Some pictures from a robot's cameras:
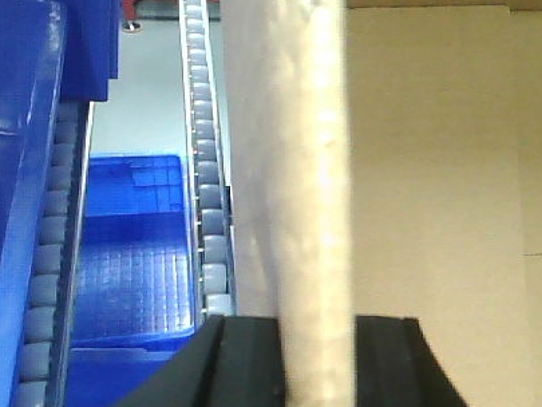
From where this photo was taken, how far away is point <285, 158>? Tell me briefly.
0.101 m, roughly.
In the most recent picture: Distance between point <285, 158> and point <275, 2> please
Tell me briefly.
Roughly 0.024 m in a straight line.
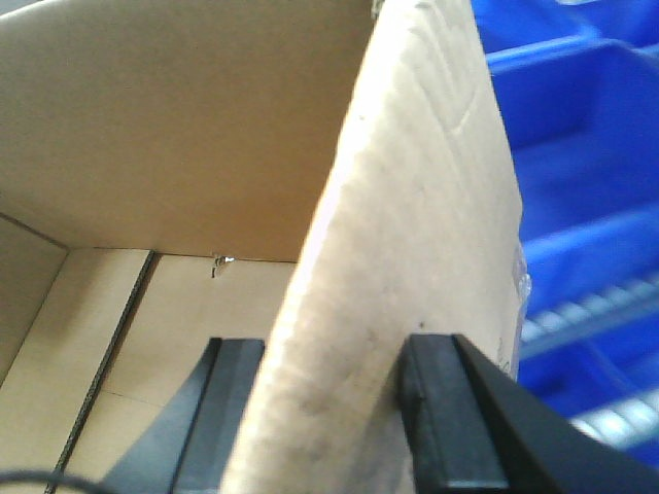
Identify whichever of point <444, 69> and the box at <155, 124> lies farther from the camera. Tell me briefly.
Probably the box at <155, 124>.
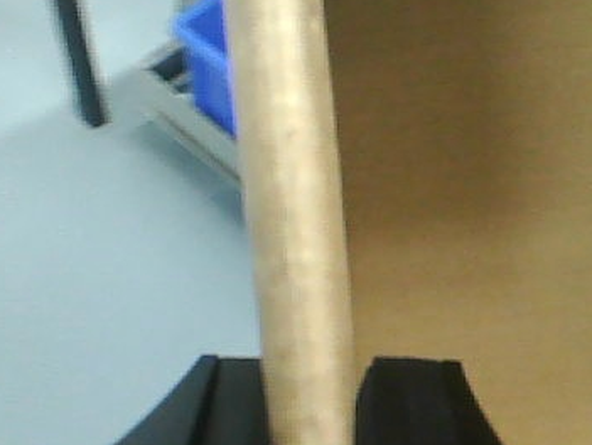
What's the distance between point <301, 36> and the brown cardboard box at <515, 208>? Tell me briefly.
roughly 0.230 m
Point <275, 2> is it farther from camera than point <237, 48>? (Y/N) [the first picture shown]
N.
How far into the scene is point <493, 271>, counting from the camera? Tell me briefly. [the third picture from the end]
0.333 m from the camera.
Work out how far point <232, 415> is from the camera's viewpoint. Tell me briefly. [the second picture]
Approximately 0.082 m.
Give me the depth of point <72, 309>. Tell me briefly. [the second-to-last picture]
About 0.420 m.
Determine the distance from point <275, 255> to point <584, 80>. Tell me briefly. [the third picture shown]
roughly 0.258 m
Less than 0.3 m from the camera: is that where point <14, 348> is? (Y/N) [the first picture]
N.
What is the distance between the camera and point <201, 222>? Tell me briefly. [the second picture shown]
It's roughly 0.350 m from the lens.
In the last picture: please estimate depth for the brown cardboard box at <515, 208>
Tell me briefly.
The depth is 0.313 m.
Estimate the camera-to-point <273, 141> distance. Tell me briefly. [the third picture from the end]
0.106 m, roughly.
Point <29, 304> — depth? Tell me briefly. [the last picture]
1.329 m from the camera.
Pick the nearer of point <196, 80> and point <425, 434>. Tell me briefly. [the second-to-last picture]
That's point <425, 434>.
